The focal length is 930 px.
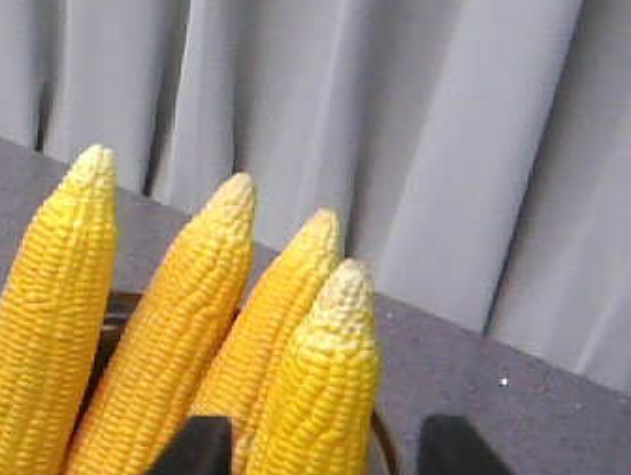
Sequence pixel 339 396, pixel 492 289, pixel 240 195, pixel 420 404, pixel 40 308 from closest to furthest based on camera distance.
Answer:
pixel 339 396
pixel 40 308
pixel 240 195
pixel 420 404
pixel 492 289

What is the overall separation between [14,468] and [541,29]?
0.439 metres

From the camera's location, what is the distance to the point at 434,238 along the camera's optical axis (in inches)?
29.36

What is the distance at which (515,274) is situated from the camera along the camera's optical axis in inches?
29.04

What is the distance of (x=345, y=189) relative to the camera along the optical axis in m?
0.771

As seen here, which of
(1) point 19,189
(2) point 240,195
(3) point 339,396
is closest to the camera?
(3) point 339,396

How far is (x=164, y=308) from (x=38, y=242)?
66mm

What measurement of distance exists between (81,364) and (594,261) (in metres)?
0.426

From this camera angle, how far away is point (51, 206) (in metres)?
0.415

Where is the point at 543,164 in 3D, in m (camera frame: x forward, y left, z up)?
(0.695, -0.170, 0.054)

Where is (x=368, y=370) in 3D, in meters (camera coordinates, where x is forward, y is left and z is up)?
(0.371, -0.021, -0.053)

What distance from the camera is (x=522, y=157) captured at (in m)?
0.679

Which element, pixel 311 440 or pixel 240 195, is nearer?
pixel 311 440

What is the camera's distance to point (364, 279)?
1.213 ft

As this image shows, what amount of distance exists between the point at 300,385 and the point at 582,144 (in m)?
0.388

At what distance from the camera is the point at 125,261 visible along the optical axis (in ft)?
2.535

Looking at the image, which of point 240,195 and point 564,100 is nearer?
point 240,195

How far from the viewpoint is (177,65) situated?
822 mm

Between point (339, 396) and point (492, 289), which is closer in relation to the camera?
point (339, 396)

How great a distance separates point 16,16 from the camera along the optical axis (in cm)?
86.5

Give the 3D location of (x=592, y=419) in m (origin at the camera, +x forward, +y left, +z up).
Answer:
(0.687, -0.205, -0.135)

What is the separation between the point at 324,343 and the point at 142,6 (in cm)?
51.2

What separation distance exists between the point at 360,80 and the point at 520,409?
0.910 ft
